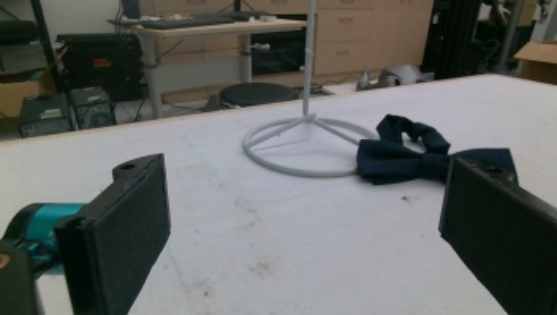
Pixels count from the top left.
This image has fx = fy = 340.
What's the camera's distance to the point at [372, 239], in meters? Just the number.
0.215
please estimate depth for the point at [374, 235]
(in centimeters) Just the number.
21.9
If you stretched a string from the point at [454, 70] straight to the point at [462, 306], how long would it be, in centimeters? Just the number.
150.0
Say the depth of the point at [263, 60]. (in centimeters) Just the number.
280.0
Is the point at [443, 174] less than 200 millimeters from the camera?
No.
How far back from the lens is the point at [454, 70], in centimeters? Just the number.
145.1
